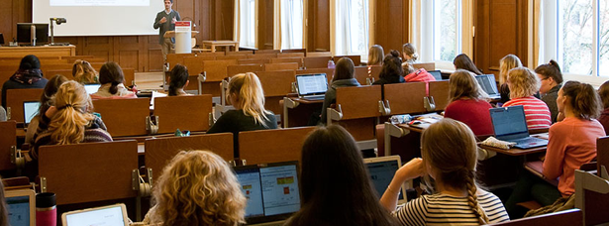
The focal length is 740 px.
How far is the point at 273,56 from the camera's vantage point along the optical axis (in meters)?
11.6

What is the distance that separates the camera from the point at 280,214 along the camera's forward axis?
10.0ft

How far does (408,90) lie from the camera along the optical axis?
6680 millimetres

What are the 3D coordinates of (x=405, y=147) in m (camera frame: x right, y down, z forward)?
(0.80, 0.27, 5.90)

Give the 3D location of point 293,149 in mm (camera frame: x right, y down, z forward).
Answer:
(-60, 200, 4099)

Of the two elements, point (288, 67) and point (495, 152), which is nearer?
point (495, 152)

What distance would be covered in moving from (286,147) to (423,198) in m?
1.58

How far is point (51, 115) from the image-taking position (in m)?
4.14

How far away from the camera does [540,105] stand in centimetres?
523

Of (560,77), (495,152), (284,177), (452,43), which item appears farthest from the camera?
(452,43)

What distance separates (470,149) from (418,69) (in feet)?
18.9

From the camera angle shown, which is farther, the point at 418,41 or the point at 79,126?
the point at 418,41

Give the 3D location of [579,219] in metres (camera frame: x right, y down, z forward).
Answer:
(0.87, 0.34, 2.34)

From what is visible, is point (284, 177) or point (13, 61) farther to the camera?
point (13, 61)

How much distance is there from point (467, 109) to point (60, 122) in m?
2.72

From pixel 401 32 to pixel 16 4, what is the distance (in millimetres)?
8734

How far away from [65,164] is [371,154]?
3981mm

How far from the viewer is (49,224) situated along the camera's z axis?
2.57 meters

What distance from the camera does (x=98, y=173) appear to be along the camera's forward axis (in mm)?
3806

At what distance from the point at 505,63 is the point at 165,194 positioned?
16.6 ft

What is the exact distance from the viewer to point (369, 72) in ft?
29.0

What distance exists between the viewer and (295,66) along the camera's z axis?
9.43 metres

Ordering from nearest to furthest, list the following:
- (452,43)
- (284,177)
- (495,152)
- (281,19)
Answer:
(284,177)
(495,152)
(452,43)
(281,19)
